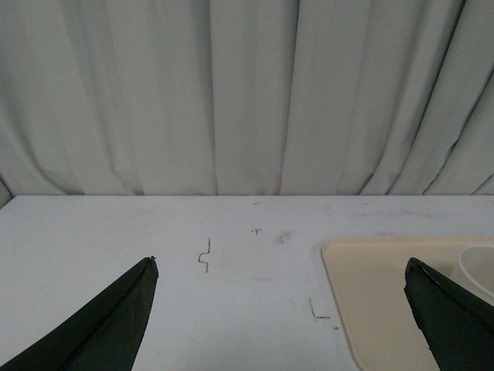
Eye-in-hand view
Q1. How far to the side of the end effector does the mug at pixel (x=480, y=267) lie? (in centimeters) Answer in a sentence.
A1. Centering the tool tip on the mug at pixel (x=480, y=267) calls for a sideways translation of 27.5 centimeters right.

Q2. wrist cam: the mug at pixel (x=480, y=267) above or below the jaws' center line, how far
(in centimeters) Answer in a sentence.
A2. To line the gripper up with the mug at pixel (x=480, y=267) in its own frame, it must move 19.6 centimeters down.

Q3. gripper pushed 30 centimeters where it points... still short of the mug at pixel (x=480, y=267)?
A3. No

